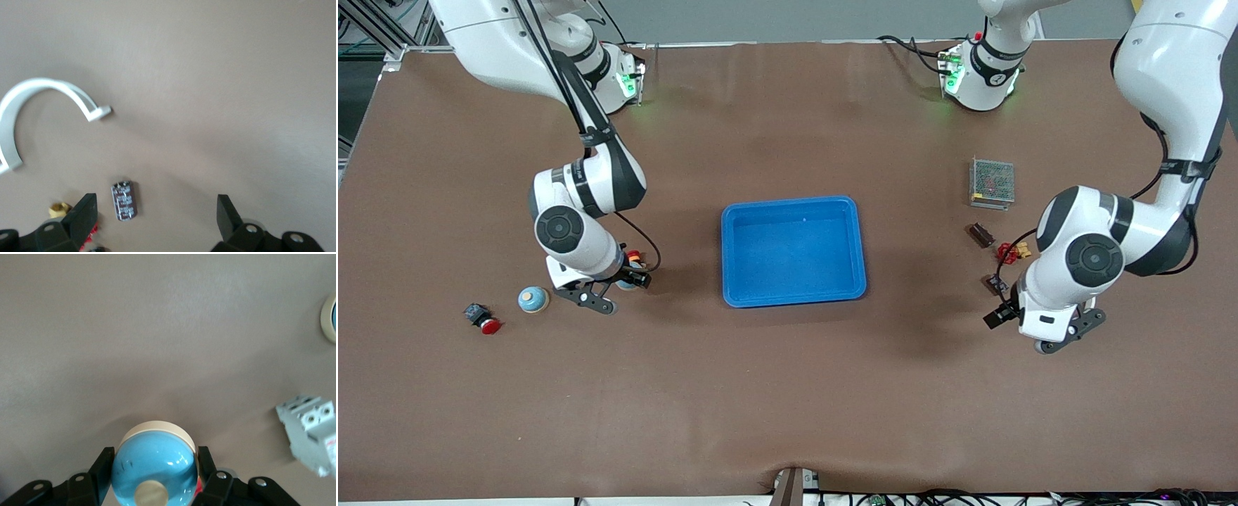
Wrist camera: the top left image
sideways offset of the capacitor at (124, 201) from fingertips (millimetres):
52 left
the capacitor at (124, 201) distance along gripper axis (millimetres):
109
